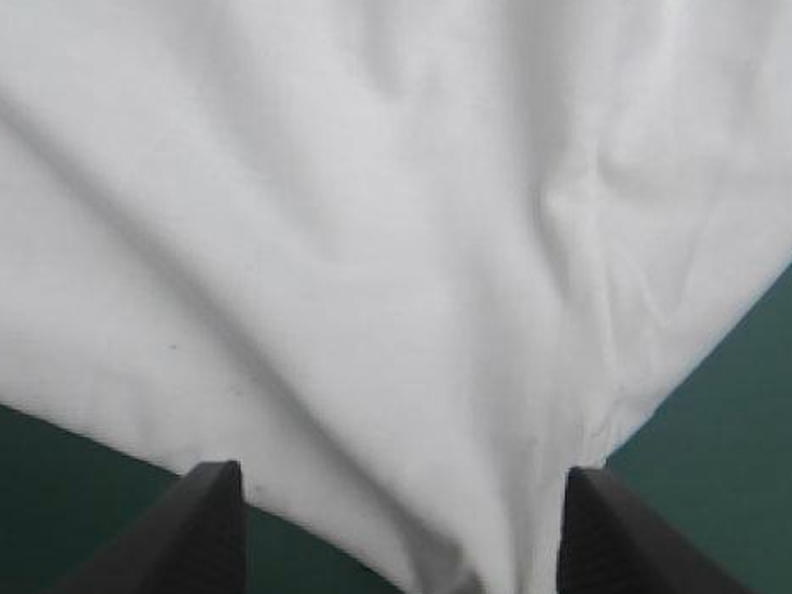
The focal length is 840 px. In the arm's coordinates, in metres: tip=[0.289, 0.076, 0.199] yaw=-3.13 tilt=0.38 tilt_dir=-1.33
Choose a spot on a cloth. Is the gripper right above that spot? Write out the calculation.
Cloth: at (381, 219)
Going straight down, the gripper lands at: (430, 426)
Offset right in the picture ≈ -0.014 m
Offset up in the picture ≈ 0.056 m
Picture right, in the arm's axes = (cos(yaw), sin(yaw)) = (cos(-3.13), sin(-3.13)) = (-1.000, -0.012)
Picture up, in the arm's axes = (-sin(yaw), cos(yaw)) = (0.012, -1.000)
Move = offset right × picture right + offset up × picture up = -0.014 × (-1.000, -0.012) + 0.056 × (0.012, -1.000) = (0.015, -0.056) m
Target = tip + move = (0.289, 0.076) + (0.015, -0.056) = (0.304, 0.020) m
Length of the move = √(0.015² + (-0.056)²) = 0.058 m
Lined up (within 0.02 m)? 0.058 ≥ 0.02, so no
